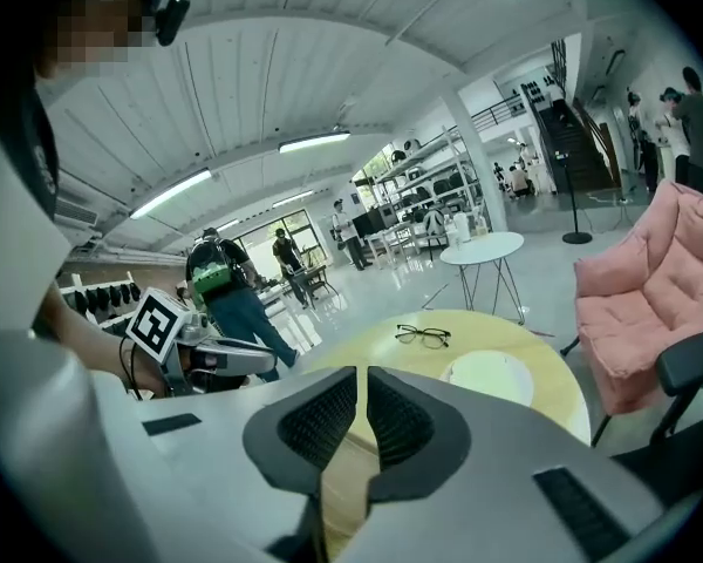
- From this vantage point, how far off is the plate at (x=487, y=378), in metres?
= 0.21
- Any idea how far the surface at (x=471, y=144) is from the plate at (x=487, y=378), in metres?
= 3.31
- Say the depth of the surface at (x=263, y=143). I need it in metres.
= 2.15
- How far does the surface at (x=273, y=298) sit from the surface at (x=218, y=138), in metres?
= 2.23
